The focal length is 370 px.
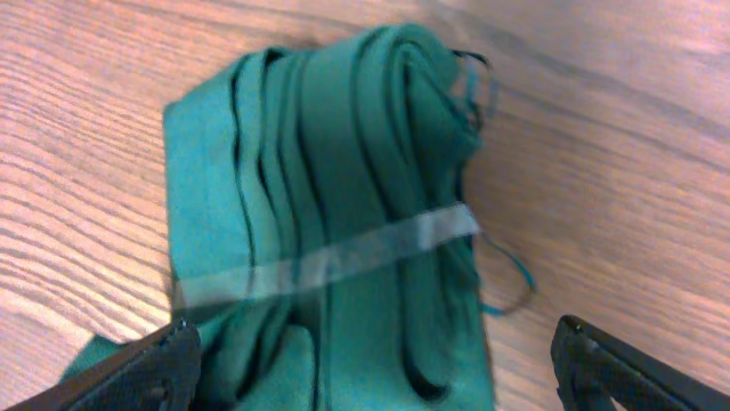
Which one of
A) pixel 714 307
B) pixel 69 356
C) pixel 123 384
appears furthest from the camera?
pixel 69 356

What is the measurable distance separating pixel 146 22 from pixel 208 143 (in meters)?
0.091

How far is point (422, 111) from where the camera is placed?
174 mm

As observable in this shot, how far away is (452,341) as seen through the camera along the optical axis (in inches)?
6.86

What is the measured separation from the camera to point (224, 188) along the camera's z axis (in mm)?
190

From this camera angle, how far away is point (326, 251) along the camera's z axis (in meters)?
0.182

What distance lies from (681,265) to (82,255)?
30.8 centimetres

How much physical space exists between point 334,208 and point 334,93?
0.182 feet

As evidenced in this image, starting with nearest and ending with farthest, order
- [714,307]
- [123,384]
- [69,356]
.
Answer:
[123,384], [714,307], [69,356]

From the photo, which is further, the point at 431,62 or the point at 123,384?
the point at 431,62

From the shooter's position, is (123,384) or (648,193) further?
(648,193)

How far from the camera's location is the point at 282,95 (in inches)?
7.43

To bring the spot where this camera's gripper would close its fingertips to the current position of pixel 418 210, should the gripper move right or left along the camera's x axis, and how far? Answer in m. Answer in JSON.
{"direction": "right", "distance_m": 0.025}

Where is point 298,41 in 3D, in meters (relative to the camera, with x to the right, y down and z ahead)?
(-0.038, -0.090, 0.201)

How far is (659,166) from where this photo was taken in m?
0.171

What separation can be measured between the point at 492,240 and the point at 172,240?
16.5cm

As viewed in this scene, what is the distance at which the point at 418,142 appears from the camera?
0.176 meters

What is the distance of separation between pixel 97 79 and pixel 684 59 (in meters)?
0.313

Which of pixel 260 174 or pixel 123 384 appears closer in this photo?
pixel 123 384

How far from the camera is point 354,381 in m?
0.170

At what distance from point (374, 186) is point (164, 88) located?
13.7cm

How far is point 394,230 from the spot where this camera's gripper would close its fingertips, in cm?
8.7

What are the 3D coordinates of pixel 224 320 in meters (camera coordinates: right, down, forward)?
(-0.073, 0.058, 0.188)

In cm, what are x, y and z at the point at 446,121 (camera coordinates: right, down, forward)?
(3.7, -4.0, 17.4)

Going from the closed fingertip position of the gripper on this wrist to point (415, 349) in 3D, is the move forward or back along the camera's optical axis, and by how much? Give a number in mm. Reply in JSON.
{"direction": "forward", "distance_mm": 75}

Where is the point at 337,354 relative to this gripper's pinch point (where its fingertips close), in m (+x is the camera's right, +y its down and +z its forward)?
(-0.013, 0.035, 0.077)

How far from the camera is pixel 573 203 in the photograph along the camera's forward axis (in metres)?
0.175
